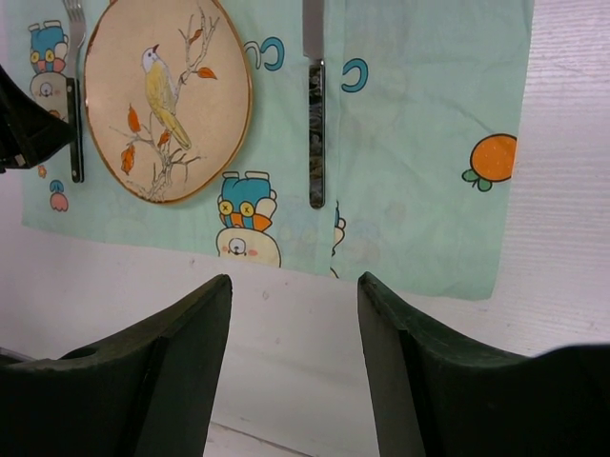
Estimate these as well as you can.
the plate near [167, 100] observed depth (centimeters)	35.8
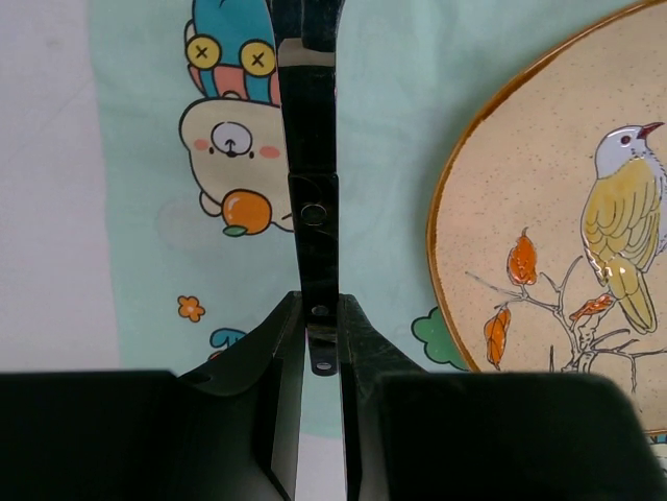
the dark-handled utensil near [311, 136] observed depth (centimeters)	9.0
